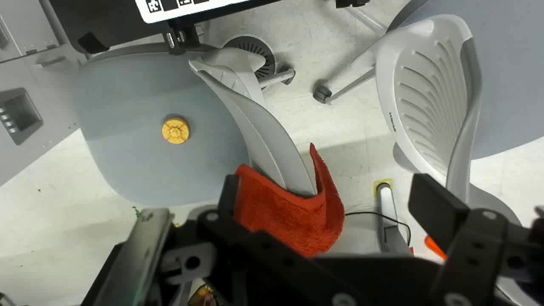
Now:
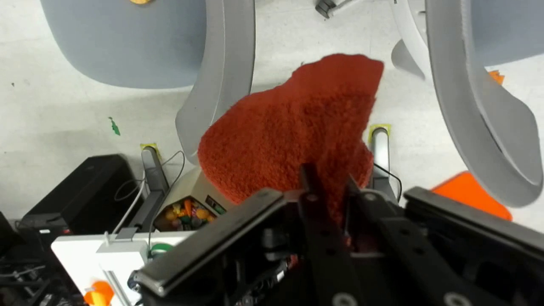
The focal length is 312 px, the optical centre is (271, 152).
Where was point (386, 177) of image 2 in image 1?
[395, 226]
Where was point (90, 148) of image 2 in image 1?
[116, 236]
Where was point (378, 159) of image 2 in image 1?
[385, 210]
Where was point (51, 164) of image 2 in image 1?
[78, 255]
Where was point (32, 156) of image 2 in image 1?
[59, 250]
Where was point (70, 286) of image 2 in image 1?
out of view
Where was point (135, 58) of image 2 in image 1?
[175, 182]
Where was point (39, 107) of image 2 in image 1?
[65, 207]
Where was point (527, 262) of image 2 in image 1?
on the gripper
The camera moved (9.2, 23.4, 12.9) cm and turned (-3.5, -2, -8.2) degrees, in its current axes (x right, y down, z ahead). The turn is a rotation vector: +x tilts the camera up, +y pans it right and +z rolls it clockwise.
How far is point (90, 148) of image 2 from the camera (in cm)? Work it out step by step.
In image 1: (116, 236)
Lens distortion: small
Without the rotation = (116, 236) rotated by (3.5, 2, 8.2) degrees = (122, 193)
Parallax in y = 193 - 148 = 45 px
Pixels from centre = 193 - 152 = 41 px
Depth = (focal length × move down - pixels from centre × move ahead) / parallax = (312 × 23.4 - 41 × 12.9) / 45 = (7300.8 - 528.9) / 45 = 6771.9 / 45 = 150.5 cm
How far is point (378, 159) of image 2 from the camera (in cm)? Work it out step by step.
In image 1: (385, 210)
Lens distortion: small
Without the rotation = (385, 210) rotated by (3.5, 2, 8.2) degrees = (388, 208)
Parallax in y = 208 - 159 = 49 px
Pixels from centre = 208 - 152 = 56 px
Depth = (focal length × move down - pixels from centre × move ahead) / parallax = (312 × 23.4 - 56 × 12.9) / 49 = (7300.8 - 722.4) / 49 = 6578.4 / 49 = 134.3 cm
